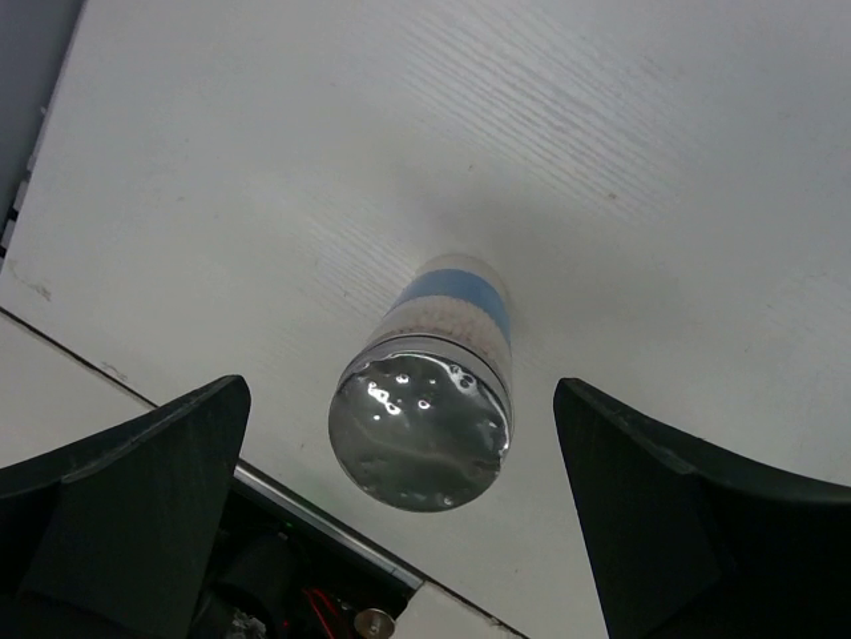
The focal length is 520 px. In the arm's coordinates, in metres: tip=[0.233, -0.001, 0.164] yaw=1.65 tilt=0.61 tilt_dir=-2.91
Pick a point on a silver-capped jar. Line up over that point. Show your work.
Silver-capped jar: pixel (420, 429)
Going straight down, the gripper lands at: (402, 384)
Offset right in the picture ≈ 0.005 m
Offset up in the picture ≈ -0.014 m
Picture right, in the arm's axes = (cos(yaw), sin(yaw)) = (cos(1.65), sin(1.65)) = (-0.079, 0.997)
Picture up, in the arm's axes = (-sin(yaw), cos(yaw)) = (-0.997, -0.079)
Move = offset right × picture right + offset up × picture up = 0.005 × (-0.079, 0.997) + (-0.014) × (-0.997, -0.079) = (0.014, 0.006) m
Target = tip + move = (0.233, -0.001) + (0.014, 0.006) = (0.247, 0.005) m
Distance to move = √(0.014² + 0.006²) = 0.015 m
Lined up to begin with (within 0.02 m)? 0.015 < 0.02, so yes
